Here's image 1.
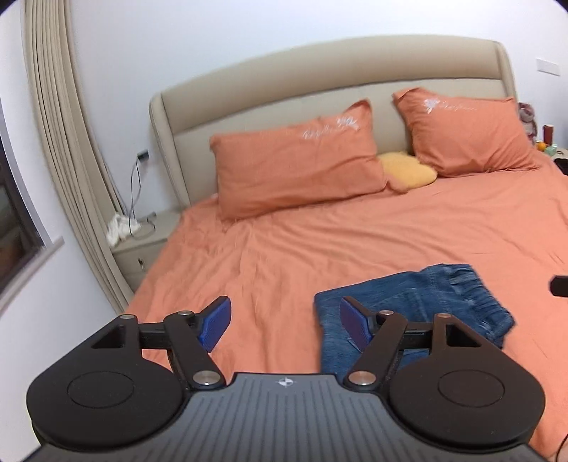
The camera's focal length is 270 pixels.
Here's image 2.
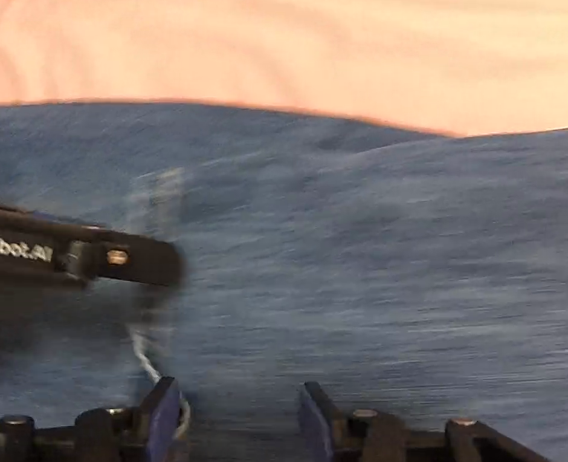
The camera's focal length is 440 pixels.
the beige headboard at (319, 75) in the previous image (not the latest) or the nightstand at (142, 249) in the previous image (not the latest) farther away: the nightstand
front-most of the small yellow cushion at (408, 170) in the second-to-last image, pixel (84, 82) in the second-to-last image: the small yellow cushion at (408, 170) in the second-to-last image
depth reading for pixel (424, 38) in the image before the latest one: 90.1 centimeters
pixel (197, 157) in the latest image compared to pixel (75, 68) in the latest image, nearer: pixel (197, 157) in the latest image
